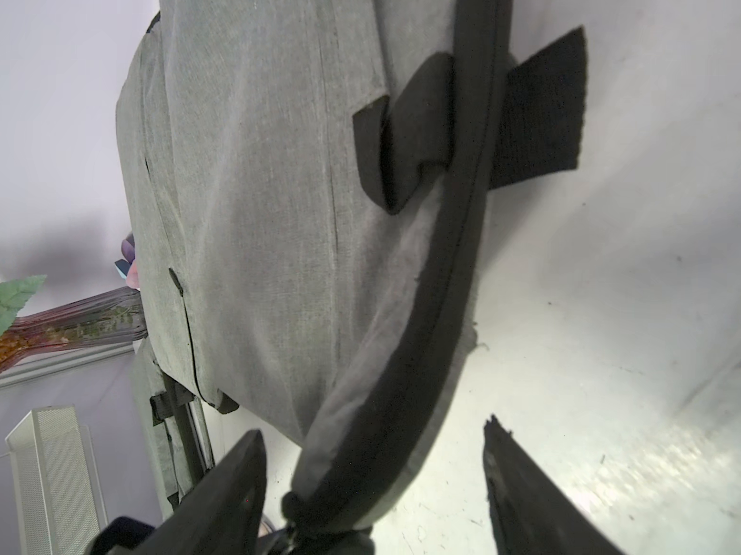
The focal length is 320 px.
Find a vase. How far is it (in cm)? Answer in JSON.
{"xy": [104, 320], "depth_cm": 60.4}
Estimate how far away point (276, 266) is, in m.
0.192
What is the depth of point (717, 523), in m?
0.107
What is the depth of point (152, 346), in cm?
51.7
